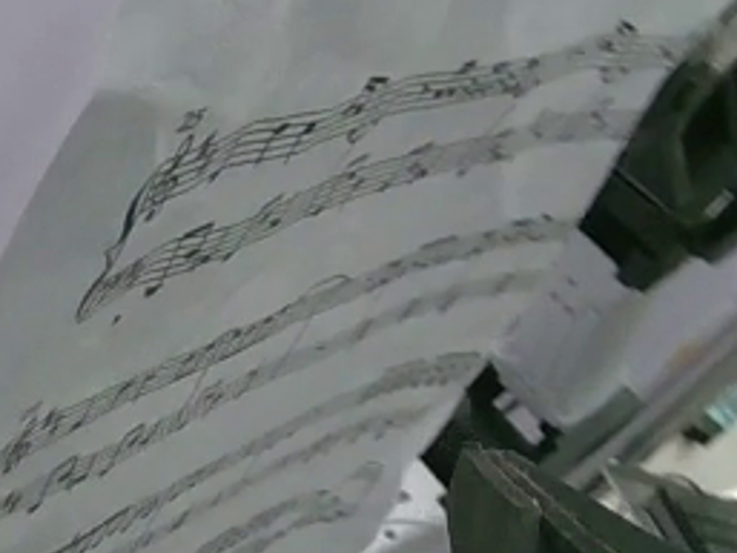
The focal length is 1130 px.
From where the picture was taken, the point at (471, 534) is about 14.4 cm away.
From where the picture was taken, the point at (726, 517) is about 95.5 cm away.
From where the picture was taken, the point at (706, 127) is about 32.8 cm away.
